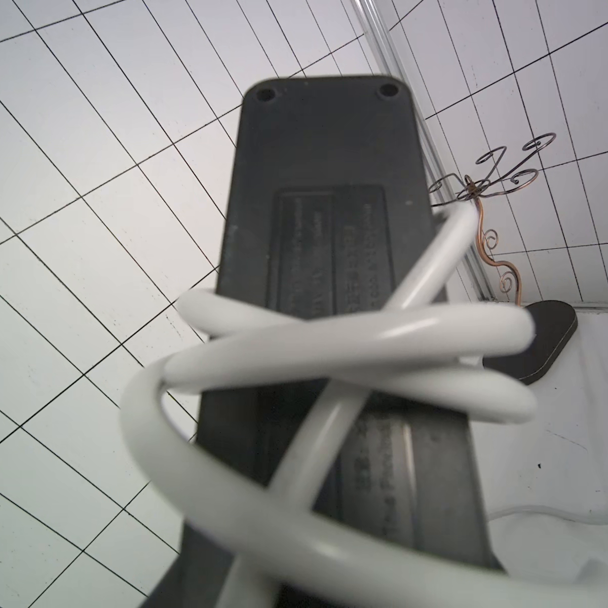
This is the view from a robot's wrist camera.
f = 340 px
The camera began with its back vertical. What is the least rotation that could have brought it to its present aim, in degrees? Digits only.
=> 20
